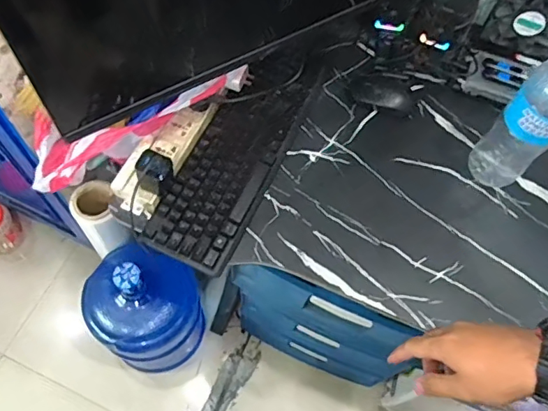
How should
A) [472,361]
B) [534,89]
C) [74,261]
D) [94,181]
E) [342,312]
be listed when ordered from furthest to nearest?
1. [74,261]
2. [94,181]
3. [342,312]
4. [534,89]
5. [472,361]

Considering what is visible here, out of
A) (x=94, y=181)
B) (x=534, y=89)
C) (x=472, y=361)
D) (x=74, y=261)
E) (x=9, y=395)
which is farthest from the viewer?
(x=74, y=261)

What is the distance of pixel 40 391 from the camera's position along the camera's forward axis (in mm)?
1318

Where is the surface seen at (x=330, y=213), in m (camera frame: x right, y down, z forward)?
(0.085, 0.012, 0.753)

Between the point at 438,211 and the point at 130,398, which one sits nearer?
the point at 438,211

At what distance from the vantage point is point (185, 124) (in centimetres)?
76.4

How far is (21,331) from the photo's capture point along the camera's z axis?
140.2 centimetres

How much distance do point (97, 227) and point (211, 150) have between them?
1.566ft

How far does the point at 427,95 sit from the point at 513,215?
246 millimetres

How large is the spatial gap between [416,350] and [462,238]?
0.978ft

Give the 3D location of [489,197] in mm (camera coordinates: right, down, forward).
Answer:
(333, -11, 777)

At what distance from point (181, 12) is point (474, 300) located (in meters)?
0.669

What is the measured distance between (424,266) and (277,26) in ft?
1.545

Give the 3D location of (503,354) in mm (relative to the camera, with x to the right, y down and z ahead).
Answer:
(193, 126, 418)

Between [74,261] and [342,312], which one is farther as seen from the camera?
[74,261]

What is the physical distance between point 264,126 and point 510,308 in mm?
450

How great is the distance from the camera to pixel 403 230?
746 mm

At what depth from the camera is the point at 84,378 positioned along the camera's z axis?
4.433 feet

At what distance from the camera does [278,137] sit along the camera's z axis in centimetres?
78.5

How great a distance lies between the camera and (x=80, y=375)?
4.447 feet

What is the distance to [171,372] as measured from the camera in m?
1.368

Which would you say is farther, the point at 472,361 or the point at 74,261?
the point at 74,261

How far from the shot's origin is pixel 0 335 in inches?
54.40
